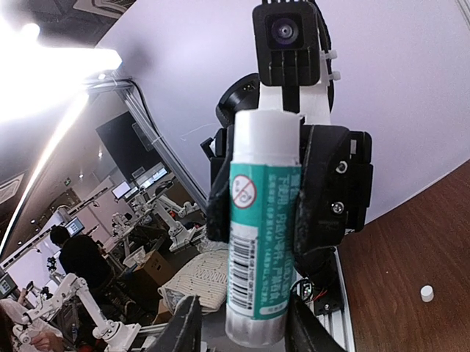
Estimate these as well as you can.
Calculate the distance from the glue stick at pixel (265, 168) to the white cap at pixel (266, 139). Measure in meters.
0.008 meters
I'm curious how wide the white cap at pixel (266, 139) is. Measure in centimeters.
2.0 centimeters
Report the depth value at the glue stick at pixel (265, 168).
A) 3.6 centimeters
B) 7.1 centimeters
B
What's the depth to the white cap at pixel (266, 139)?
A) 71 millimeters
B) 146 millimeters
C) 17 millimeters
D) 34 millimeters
A
